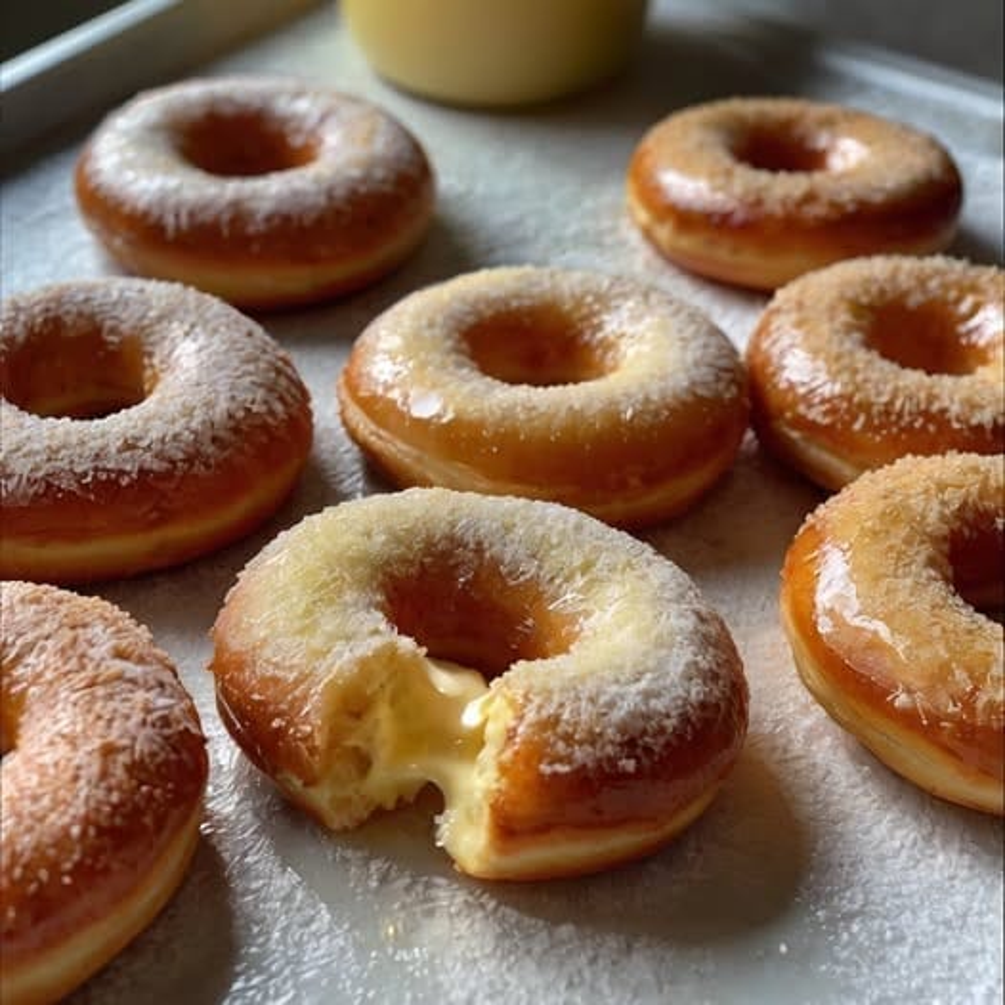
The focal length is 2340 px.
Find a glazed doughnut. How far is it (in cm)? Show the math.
Pixel: (425, 704)
Edges: (218, 620), (742, 734)
Apparent size = √((742 − 218)² + (734 − 620)²) = 536 px
Actual size ≈ 8.9 cm
Depth = focal length × actual size ÷ apparent size = 2340 × 8.9 ÷ 536 = 38.9 cm
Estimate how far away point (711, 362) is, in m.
0.464
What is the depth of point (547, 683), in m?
0.382
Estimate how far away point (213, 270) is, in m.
0.504
